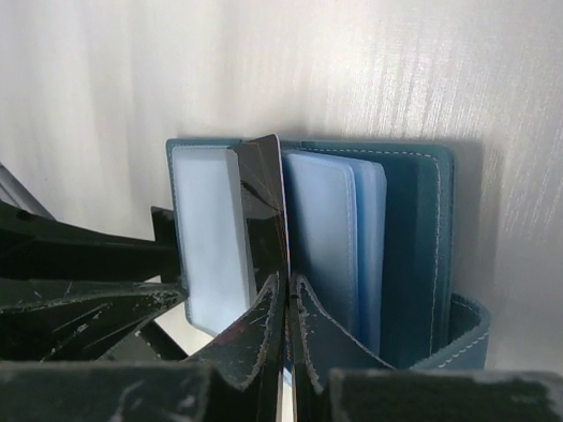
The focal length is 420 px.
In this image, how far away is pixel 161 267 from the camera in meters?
0.238

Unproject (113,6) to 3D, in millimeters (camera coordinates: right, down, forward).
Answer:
(-98, -119, 253)

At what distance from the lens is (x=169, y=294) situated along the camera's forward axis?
0.711ft

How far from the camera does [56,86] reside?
359 mm

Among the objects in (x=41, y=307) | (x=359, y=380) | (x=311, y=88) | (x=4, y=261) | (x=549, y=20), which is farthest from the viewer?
(x=4, y=261)

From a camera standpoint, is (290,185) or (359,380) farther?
(290,185)

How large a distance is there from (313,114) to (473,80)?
2.28 inches

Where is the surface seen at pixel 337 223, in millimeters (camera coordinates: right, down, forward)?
(17, 4, 127)

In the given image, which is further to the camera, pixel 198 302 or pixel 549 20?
pixel 198 302

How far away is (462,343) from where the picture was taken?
102 millimetres

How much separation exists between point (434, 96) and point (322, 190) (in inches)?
1.64

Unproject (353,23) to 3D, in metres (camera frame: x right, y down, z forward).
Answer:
(0.022, -0.058, 0.131)

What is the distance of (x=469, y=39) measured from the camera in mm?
106

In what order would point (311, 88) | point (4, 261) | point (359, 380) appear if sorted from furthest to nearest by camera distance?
point (4, 261) > point (311, 88) > point (359, 380)

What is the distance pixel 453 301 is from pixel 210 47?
0.146m

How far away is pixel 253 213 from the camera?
16.0cm

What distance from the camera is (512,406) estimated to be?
3.1 cm

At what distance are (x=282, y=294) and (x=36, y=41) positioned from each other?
37.1cm

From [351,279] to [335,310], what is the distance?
13 mm

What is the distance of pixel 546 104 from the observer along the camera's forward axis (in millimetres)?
96

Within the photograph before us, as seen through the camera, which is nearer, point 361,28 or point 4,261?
point 361,28

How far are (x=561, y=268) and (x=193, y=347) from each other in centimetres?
21.7

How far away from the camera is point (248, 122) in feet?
0.587
